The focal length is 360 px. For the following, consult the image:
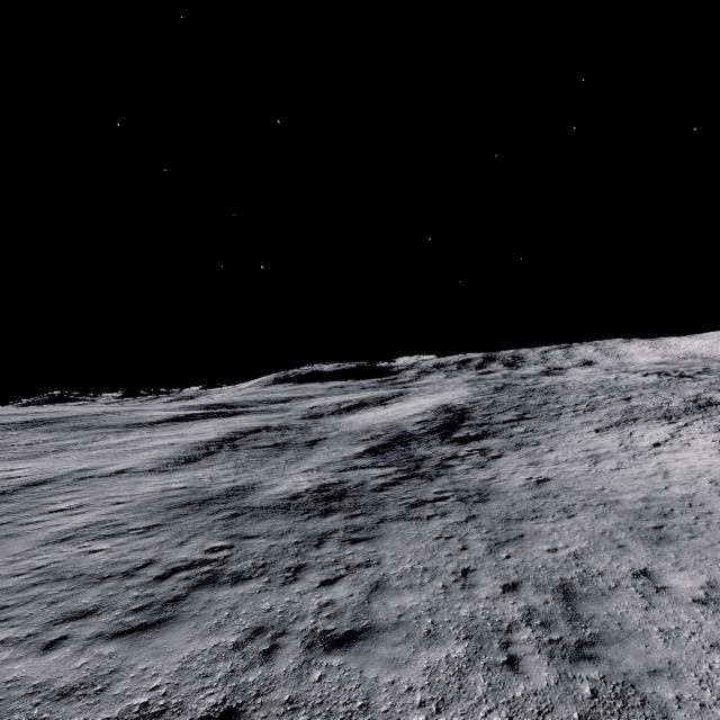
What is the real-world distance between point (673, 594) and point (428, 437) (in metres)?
18.6

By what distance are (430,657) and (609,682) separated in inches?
107

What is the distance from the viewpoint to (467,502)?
13.7 meters

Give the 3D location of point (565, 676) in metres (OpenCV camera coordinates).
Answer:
(3.23, 4.98, 5.66)

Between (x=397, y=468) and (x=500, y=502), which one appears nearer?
(x=500, y=502)

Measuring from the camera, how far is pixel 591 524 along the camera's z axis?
1114 cm

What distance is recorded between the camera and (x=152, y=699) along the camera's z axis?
543cm

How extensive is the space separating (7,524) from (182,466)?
8.49 metres

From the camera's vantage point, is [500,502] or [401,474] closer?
[500,502]

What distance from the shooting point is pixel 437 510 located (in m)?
13.0

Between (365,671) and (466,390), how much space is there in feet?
148

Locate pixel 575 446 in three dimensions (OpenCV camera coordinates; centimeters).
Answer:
(1255, 501, 2097)

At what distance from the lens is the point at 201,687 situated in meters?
5.62

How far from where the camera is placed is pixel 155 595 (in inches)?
319

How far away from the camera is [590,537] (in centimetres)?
1035

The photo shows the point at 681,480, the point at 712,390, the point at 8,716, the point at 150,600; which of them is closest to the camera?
the point at 8,716

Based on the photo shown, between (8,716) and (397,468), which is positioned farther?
(397,468)

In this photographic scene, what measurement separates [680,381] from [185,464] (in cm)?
4623

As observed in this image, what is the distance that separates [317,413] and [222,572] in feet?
128

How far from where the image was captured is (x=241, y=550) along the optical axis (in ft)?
33.3

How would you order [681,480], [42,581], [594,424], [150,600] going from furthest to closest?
[594,424]
[681,480]
[42,581]
[150,600]

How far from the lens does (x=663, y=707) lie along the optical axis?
201 inches

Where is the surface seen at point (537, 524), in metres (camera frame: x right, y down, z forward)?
(5.64, 5.25, 11.46)
